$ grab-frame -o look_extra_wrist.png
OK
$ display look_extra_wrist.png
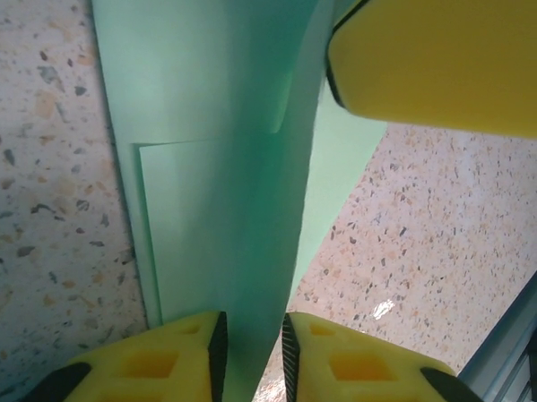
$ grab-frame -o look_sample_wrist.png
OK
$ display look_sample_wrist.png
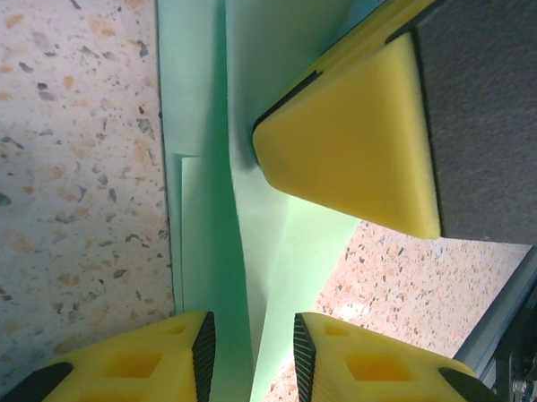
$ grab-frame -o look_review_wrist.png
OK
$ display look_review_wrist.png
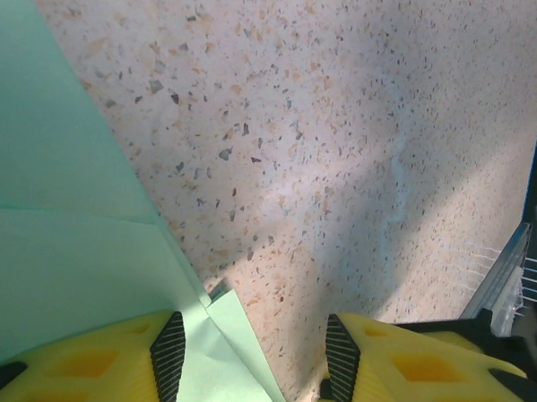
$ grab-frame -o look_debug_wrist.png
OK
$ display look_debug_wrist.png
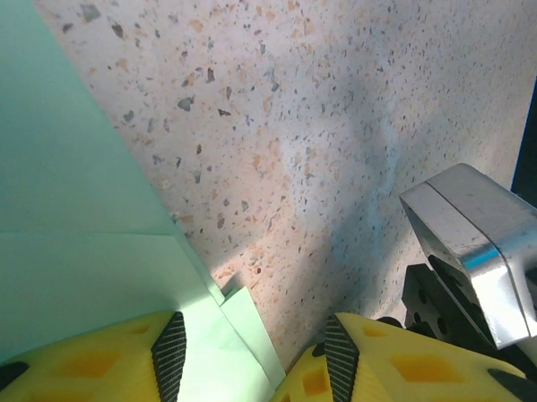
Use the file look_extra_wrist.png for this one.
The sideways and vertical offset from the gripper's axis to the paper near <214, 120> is one centimetre to the left and five centimetres up.
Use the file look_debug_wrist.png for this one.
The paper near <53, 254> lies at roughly seven centimetres from the camera.
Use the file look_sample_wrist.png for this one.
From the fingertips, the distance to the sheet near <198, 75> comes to seven centimetres.
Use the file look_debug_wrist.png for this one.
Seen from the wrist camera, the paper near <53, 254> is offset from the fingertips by four centimetres to the left.
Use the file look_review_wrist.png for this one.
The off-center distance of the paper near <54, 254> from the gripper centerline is four centimetres to the left.
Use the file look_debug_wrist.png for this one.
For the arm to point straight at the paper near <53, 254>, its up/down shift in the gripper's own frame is three centimetres up.
